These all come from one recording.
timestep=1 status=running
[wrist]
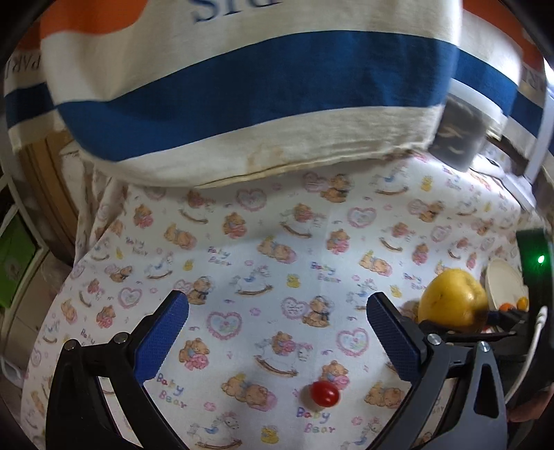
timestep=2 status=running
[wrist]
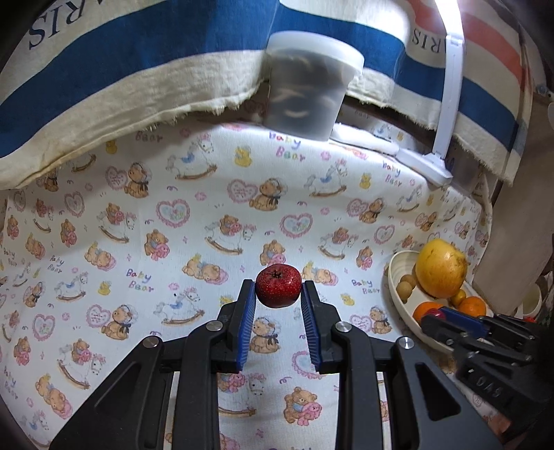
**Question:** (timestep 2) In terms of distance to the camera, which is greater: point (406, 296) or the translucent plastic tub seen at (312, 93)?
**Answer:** Point (406, 296).

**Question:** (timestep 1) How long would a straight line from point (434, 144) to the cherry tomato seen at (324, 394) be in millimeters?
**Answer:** 293 millimetres.

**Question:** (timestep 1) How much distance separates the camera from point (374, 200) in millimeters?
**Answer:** 220 millimetres.

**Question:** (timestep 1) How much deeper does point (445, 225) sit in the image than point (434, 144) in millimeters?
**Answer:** 30 millimetres.

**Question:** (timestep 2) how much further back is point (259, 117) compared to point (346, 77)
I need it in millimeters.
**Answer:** 61 millimetres.

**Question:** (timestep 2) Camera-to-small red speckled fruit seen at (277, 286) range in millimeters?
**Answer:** 114 millimetres.

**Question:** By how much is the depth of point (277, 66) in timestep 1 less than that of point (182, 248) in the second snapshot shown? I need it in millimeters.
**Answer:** 97 millimetres.

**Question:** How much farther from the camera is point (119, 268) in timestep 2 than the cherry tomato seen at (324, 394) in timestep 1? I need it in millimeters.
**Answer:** 52 millimetres.

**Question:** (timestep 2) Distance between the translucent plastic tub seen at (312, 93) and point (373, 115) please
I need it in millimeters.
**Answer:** 181 millimetres.

